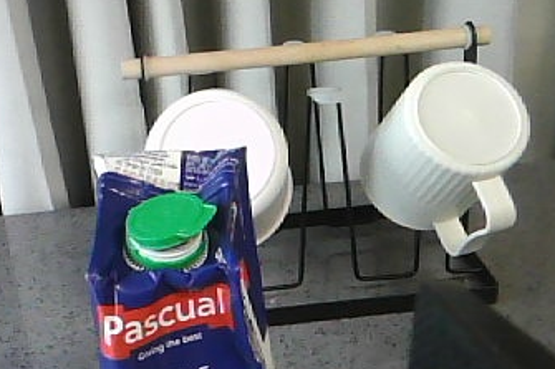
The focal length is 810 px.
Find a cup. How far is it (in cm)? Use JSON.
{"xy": [439, 151], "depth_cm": 46.4}
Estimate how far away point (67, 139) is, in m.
0.714
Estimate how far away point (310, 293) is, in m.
0.567
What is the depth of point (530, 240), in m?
0.629
